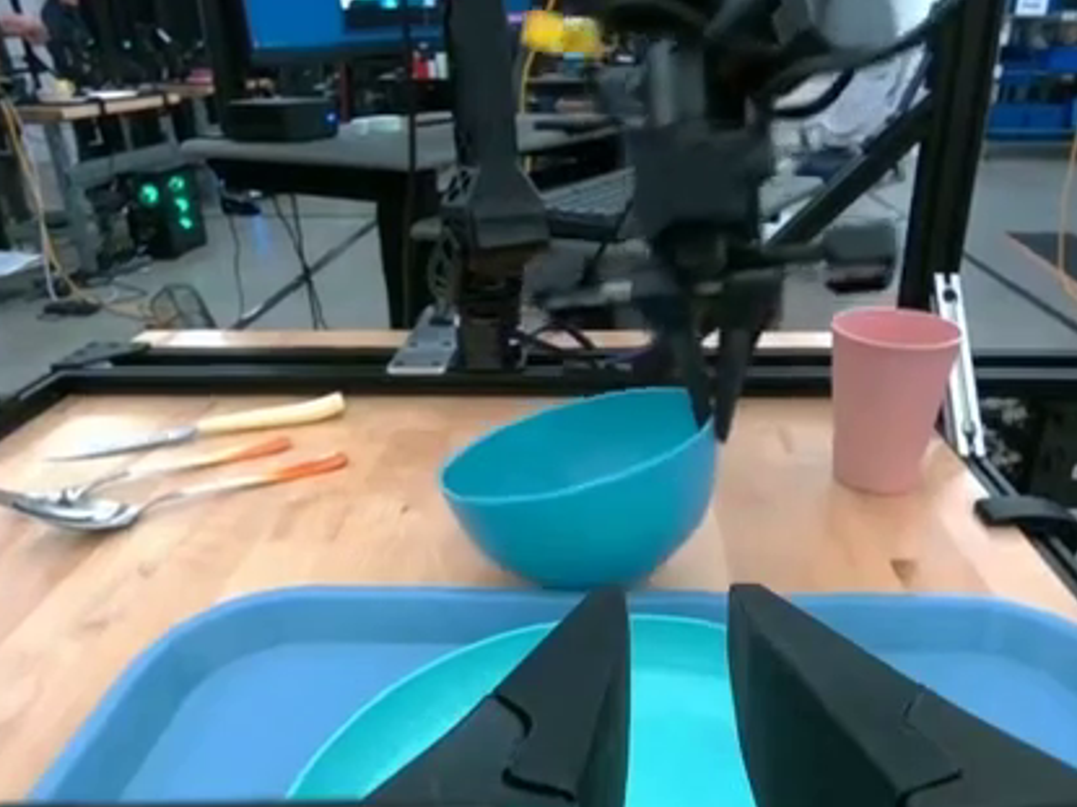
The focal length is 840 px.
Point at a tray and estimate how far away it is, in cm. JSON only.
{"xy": [234, 699], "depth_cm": 37.6}
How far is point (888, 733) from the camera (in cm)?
6.6
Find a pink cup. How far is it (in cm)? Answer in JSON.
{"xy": [899, 426], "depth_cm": 51.5}
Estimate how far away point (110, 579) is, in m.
0.461
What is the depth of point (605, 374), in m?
0.680
